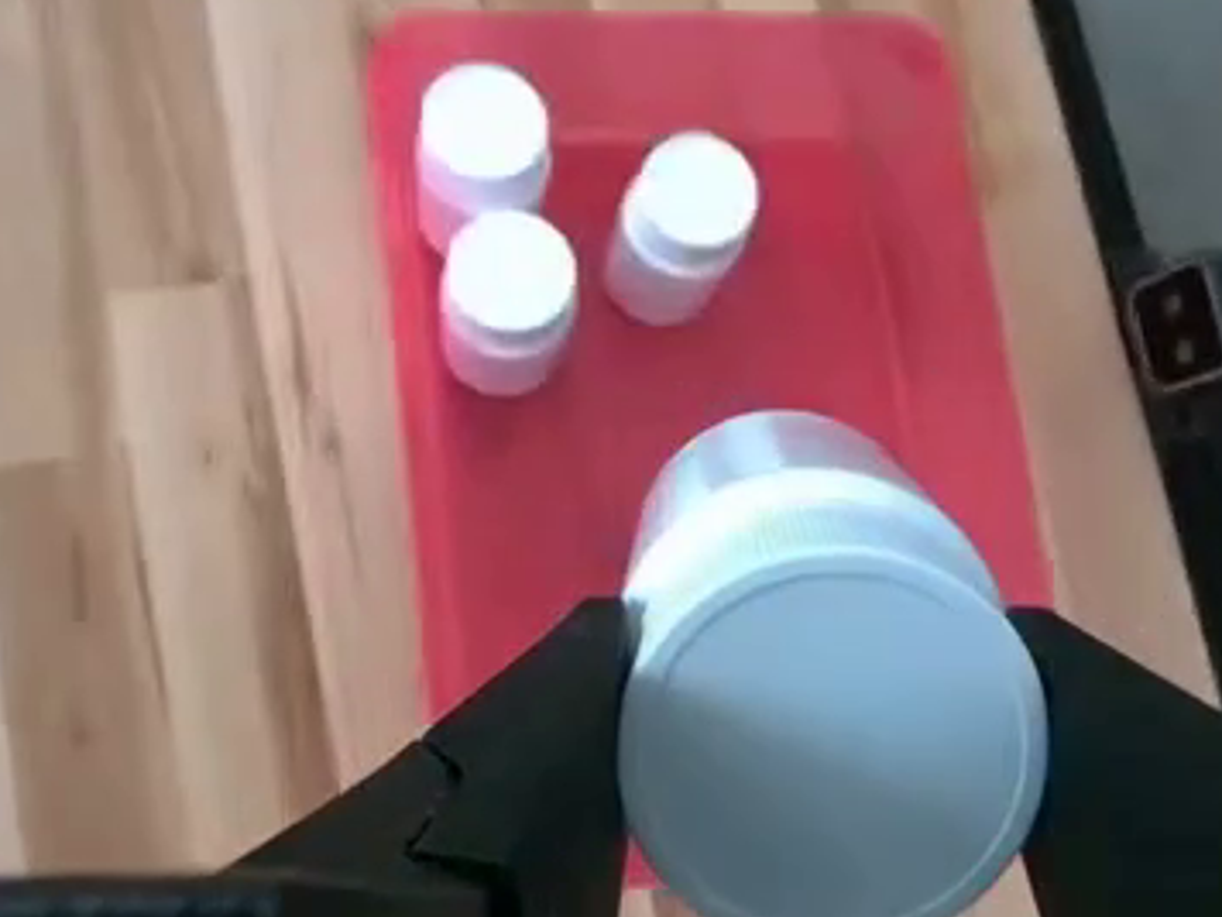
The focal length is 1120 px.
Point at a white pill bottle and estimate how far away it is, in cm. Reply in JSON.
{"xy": [825, 746], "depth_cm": 8.5}
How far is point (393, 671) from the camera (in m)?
0.353
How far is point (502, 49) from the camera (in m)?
0.334
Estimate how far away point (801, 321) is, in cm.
41.1
